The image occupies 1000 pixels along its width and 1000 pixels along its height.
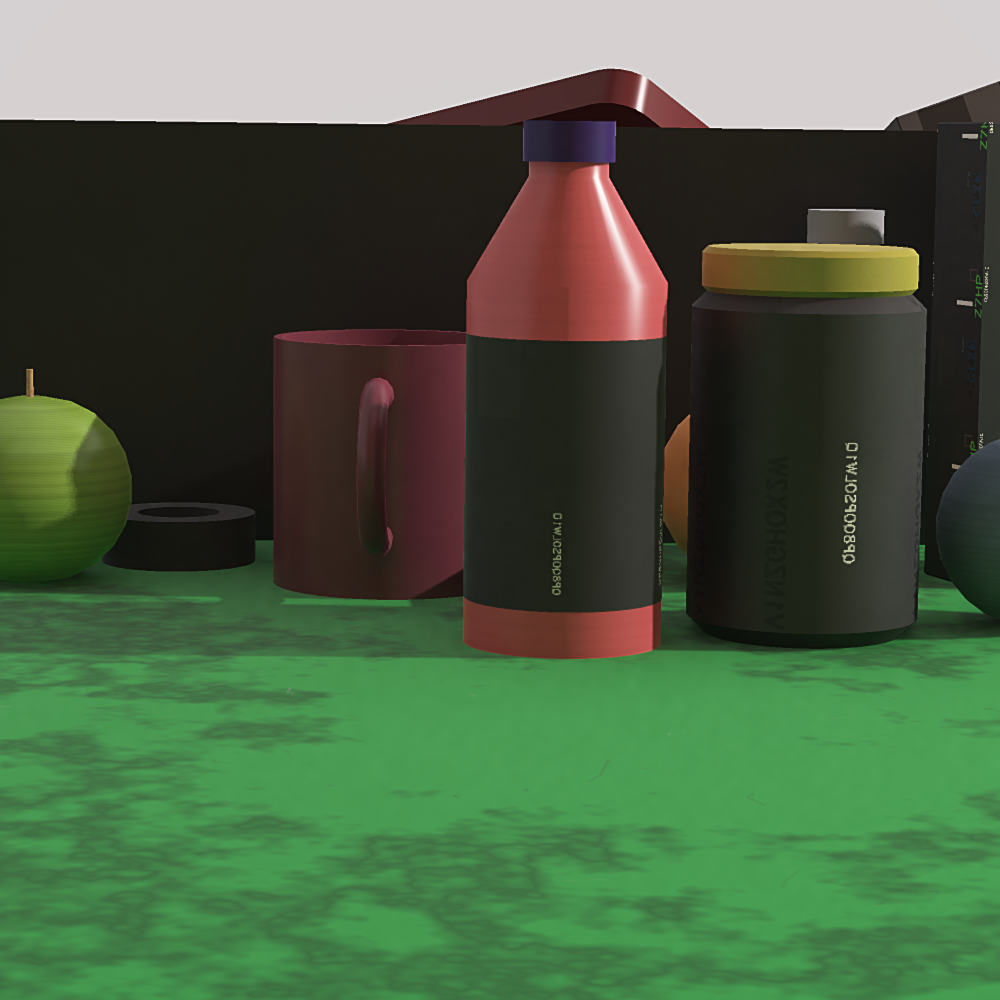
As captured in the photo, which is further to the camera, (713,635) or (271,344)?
(271,344)

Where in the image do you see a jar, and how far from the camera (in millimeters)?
[806, 444], 937 millimeters

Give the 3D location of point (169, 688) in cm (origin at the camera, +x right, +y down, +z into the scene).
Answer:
(-9.9, 5.7, 87.0)

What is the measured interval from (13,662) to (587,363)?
0.204 m

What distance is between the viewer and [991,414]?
3.528ft

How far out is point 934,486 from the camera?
1107 millimetres

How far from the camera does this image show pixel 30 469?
1.035 metres

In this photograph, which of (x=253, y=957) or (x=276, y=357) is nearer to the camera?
(x=253, y=957)

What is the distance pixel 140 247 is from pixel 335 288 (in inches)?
3.16

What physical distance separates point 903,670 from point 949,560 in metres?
0.086

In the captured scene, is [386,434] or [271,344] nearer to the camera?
[386,434]

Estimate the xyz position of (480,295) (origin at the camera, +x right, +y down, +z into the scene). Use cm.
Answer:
(-0.6, -6.6, 92.8)

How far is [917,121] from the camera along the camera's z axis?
54.17 inches

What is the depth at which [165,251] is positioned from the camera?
3.844ft

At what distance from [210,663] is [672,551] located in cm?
30.7

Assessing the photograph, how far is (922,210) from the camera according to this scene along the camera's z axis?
118.1 centimetres

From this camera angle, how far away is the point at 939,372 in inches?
43.32

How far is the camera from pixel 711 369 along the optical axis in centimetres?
95.2
